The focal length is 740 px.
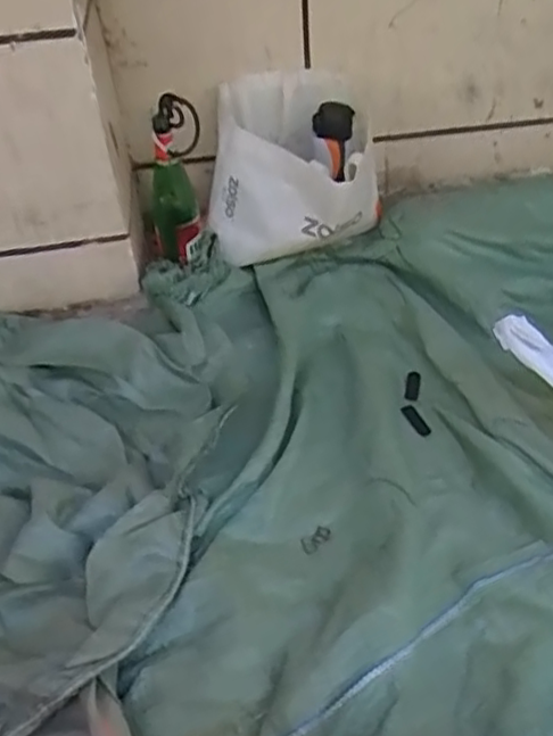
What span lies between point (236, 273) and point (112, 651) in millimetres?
631

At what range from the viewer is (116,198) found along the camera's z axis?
3.462 ft

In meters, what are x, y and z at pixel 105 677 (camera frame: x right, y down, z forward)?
(-0.166, 0.299, 0.704)

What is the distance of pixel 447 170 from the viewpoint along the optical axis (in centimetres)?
141.2

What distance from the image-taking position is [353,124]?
1192 mm

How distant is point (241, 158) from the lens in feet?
3.617

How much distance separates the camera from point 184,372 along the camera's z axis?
1.006 metres

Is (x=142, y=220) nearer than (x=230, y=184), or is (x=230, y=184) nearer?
(x=230, y=184)

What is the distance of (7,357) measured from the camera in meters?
1.023

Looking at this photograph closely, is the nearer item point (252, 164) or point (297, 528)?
point (297, 528)

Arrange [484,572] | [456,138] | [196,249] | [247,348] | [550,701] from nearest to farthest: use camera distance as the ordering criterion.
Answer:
[550,701] < [484,572] < [247,348] < [196,249] < [456,138]

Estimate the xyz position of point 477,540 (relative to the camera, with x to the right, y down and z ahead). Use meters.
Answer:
(0.230, 0.198, 0.832)

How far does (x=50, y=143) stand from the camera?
942mm

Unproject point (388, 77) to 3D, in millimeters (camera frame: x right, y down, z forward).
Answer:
(200, -517, 1341)

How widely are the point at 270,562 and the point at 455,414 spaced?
32.4cm

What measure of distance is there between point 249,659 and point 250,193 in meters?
0.684

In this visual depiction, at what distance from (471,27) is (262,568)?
1033mm

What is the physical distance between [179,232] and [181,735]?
2.319 ft

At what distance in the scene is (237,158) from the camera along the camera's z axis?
110.4cm

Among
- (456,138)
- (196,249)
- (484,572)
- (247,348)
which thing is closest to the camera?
(484,572)

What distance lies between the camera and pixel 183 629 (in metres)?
0.744

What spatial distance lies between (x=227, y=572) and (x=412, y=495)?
23.8cm
